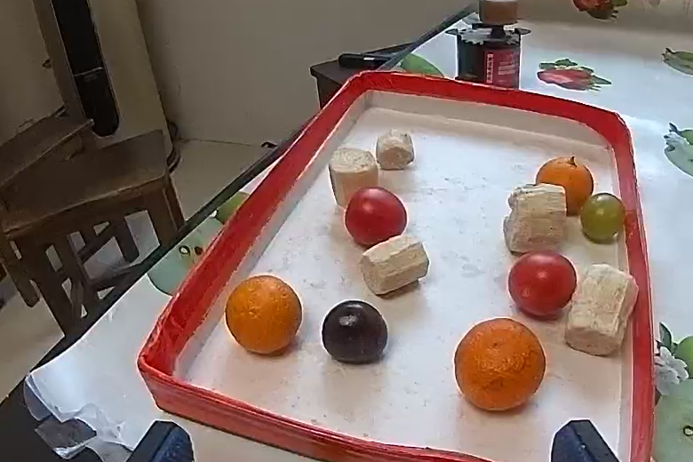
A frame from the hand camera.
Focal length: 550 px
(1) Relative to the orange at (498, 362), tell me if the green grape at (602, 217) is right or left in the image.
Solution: right
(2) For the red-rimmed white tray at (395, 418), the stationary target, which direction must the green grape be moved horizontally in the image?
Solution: left
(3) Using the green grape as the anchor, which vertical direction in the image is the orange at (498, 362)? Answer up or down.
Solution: down
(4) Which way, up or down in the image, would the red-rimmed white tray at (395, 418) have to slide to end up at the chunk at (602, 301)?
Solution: up
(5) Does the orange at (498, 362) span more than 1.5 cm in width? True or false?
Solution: True.
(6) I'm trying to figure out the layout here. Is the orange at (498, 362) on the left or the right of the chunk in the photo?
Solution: left
